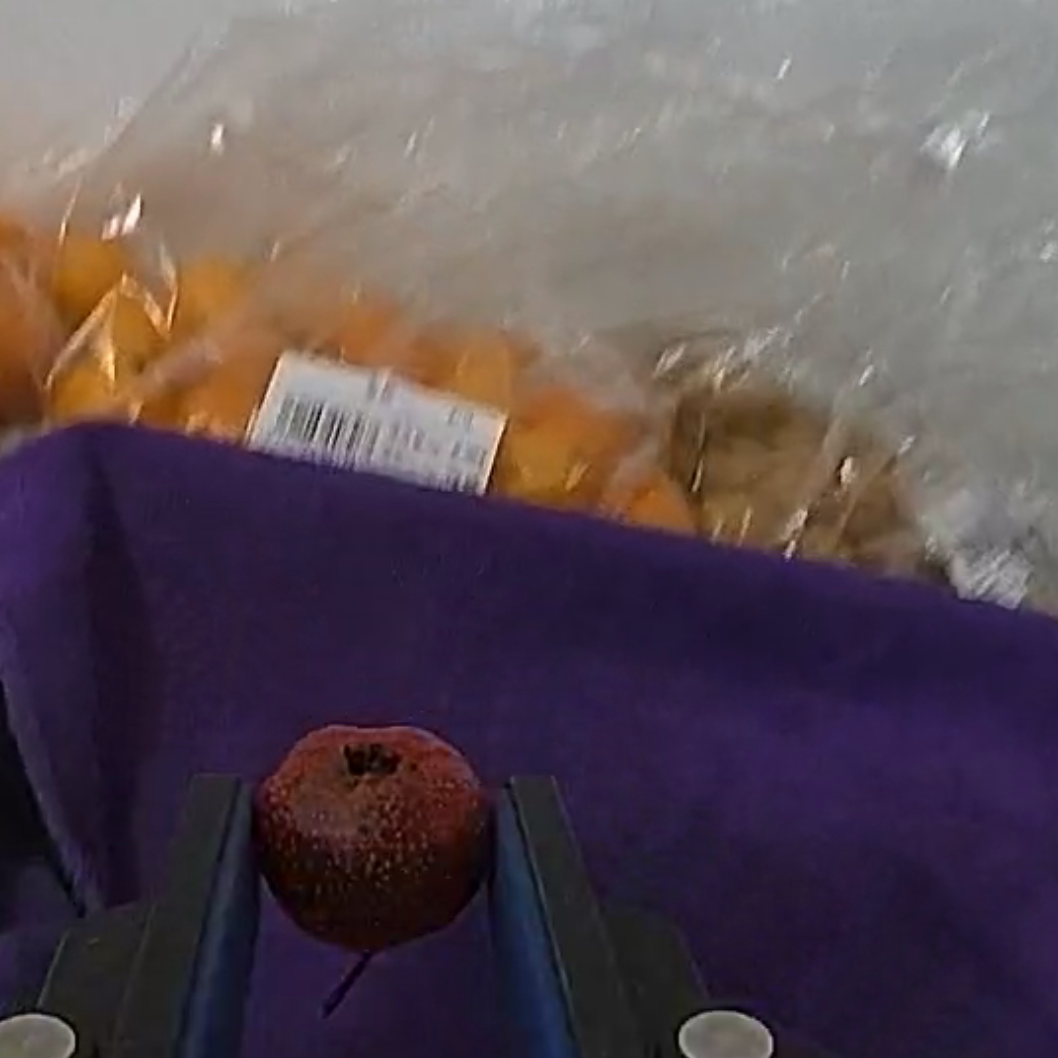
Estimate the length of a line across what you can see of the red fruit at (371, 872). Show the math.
Actual span ~ 2.2 cm
Edge pixels: (371, 729), (371, 952)
Span in the image = 952 - 729 = 223 px
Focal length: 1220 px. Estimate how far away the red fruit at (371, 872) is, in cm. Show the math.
Distance from the camera = focal length * actual span / span in the image = 1220 * 2.2 / 223 = 12.0 cm
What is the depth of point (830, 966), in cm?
21.9
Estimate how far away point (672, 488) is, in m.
0.313
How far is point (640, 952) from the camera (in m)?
0.091
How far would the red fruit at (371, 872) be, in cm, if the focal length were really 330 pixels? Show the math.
Distance from the camera = focal length * actual span / span in the image = 330 * 2.2 / 223 = 3.3 cm
